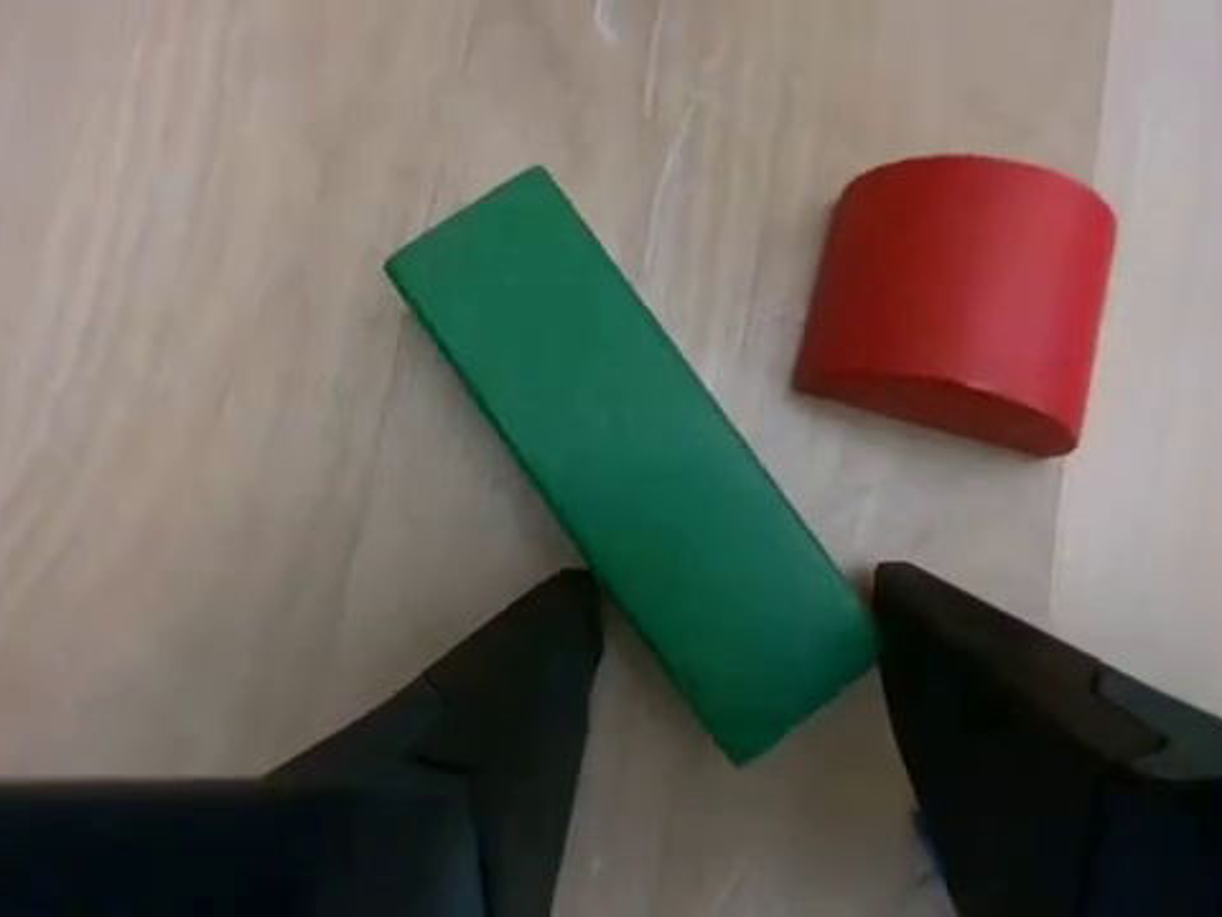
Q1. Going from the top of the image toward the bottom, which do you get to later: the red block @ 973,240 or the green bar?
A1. the green bar

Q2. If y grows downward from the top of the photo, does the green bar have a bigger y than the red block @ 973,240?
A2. yes

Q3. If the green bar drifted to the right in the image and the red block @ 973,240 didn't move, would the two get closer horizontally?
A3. yes

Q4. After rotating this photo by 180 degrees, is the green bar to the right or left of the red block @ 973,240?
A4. right

